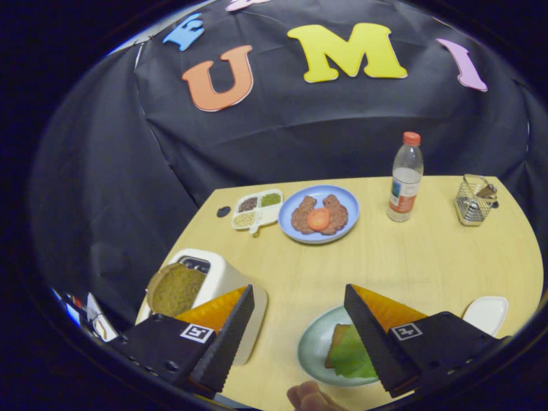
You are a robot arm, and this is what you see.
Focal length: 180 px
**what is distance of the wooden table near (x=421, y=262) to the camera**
Roughly 26.0 centimetres.

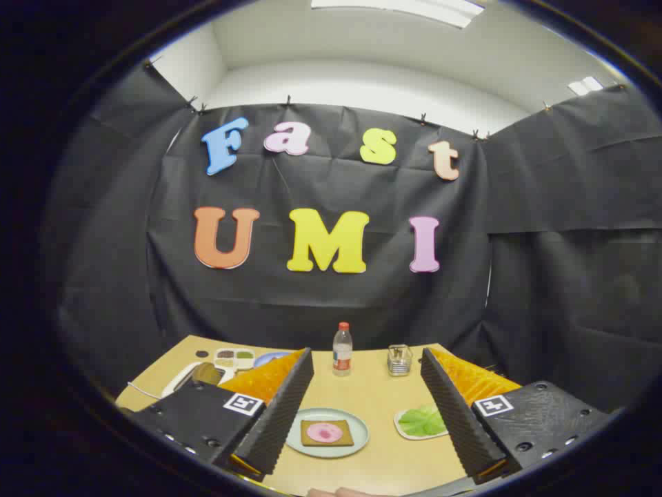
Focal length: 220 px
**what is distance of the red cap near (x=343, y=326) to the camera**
Roughly 66.7 centimetres.

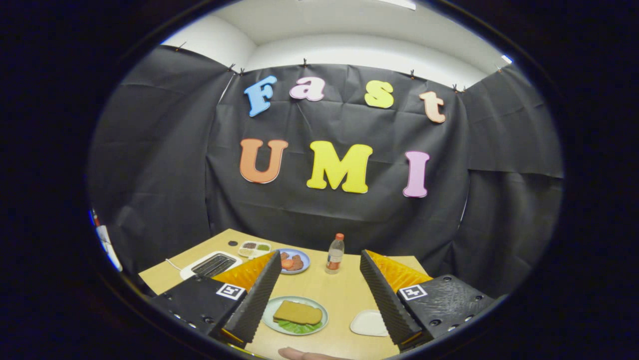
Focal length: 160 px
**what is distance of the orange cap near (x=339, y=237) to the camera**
Roughly 59.0 centimetres.

